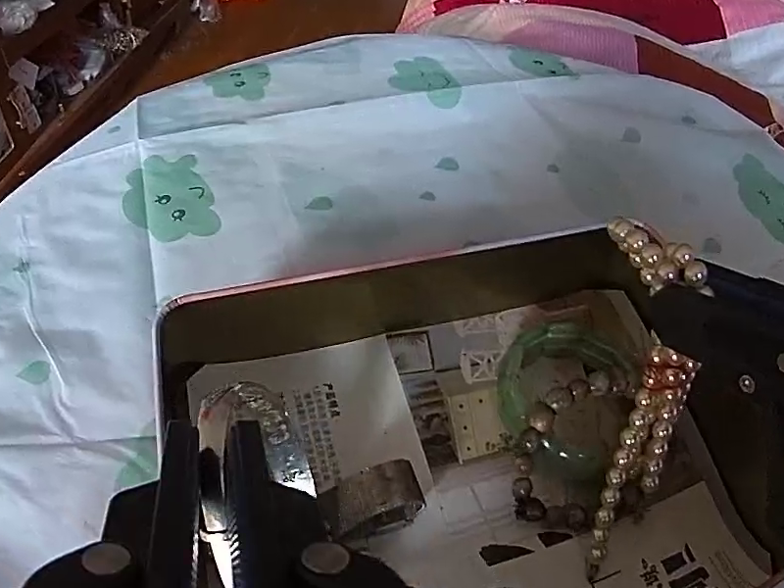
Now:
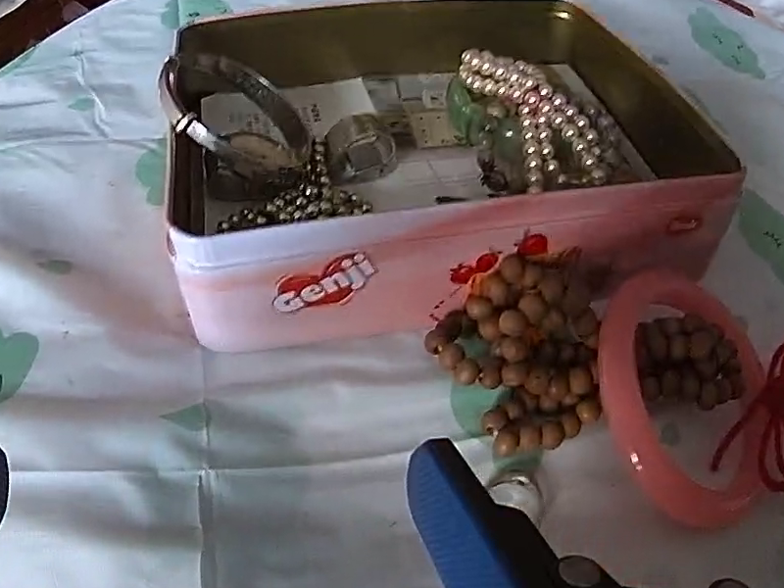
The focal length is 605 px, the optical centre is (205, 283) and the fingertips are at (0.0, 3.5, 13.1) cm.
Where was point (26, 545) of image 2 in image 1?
out of view
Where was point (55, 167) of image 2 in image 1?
[13, 491]
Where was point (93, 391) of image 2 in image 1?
out of view
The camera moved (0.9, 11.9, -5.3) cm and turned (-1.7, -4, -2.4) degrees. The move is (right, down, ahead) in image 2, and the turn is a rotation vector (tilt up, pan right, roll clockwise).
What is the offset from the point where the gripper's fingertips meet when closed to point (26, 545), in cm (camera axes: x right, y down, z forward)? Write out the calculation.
In image 1: out of view, so can't triangulate
Depth ≈ 13.9 cm
Right of the camera ≈ -4.5 cm
Down from the camera ≈ 6.7 cm
Offset = (right, down, depth) - fingertips = (-4.5, 6.7, 13.9) - (0.0, 3.5, 13.1) = (-4.5, 3.2, 0.8) cm
Would closing now pinch that exact spot? no
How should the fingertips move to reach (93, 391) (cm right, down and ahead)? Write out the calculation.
In image 1: out of view, so can't triangulate
Depth ≈ 17.5 cm
Right of the camera = (x - centre x) * depth / focal length = (93 - 205) * 17.5 / 605 = -3.2 cm
Down from the camera = (y - centre y) * depth / focal length = (391 - 283) * 17.5 / 605 = 3.1 cm
Offset = (right, down, depth) - fingertips = (-3.2, 3.1, 17.5) - (0.0, 3.5, 13.1) = (-3.2, -0.4, 4.4) cm
Would closing now pinch that exact spot? no
